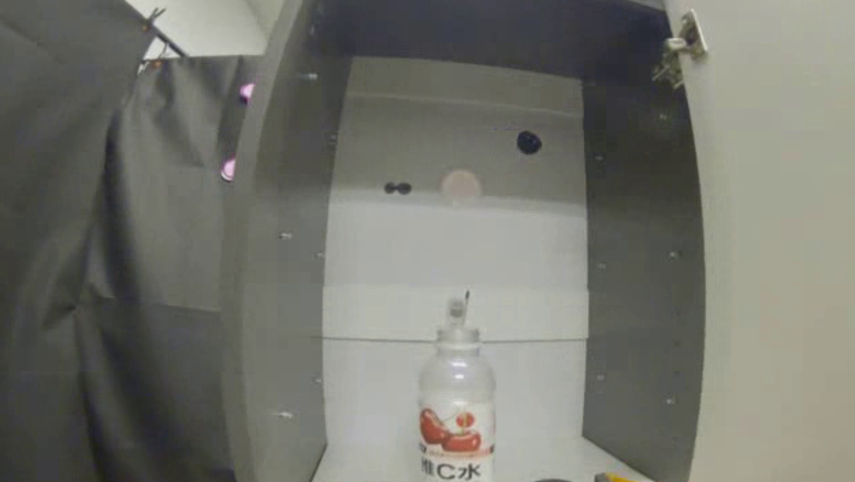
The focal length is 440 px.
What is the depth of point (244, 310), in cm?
21.7
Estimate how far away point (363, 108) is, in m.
0.51
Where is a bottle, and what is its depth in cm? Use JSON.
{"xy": [457, 382], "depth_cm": 29.6}
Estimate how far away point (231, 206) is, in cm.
21.9
